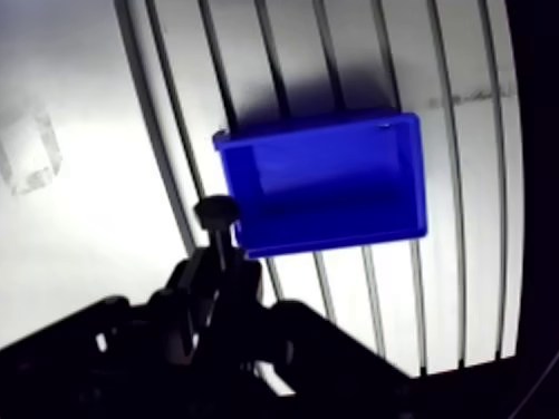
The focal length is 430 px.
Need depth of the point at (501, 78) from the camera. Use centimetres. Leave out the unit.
34.9
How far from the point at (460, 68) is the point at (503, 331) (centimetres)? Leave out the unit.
31.5
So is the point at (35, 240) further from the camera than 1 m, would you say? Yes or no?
no
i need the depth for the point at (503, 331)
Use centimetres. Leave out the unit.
45.2
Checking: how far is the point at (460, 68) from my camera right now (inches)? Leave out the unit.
13.8
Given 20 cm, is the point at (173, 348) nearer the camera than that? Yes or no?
yes
